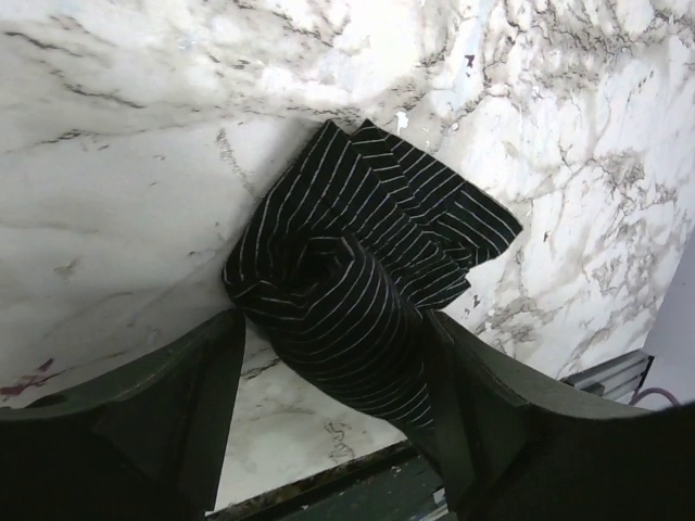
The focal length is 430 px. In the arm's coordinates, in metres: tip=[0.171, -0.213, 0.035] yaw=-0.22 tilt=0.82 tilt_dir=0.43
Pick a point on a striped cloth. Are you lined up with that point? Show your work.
Striped cloth: at (329, 241)
Where the gripper would land if lowered vertically: (331, 319)
Error right in the image ≈ 0.006 m
Error up in the image ≈ 0.025 m
Image right, in the arm's axes = (cos(yaw), sin(yaw)) = (cos(-0.22), sin(-0.22)) = (0.976, -0.218)
Image up, in the arm's axes = (-sin(yaw), cos(yaw)) = (0.218, 0.976)
Move = error right · image right + error up · image up = 0.006 · (0.976, -0.218) + 0.025 · (0.218, 0.976) = (0.011, 0.023) m
Goal = tip + move = (0.171, -0.213) + (0.011, 0.023) = (0.182, -0.190) m
Length of the move = √(0.011² + 0.023²) = 0.025 m
Lined up (within 0.02 m)? 0.025 ≥ 0.02, so no
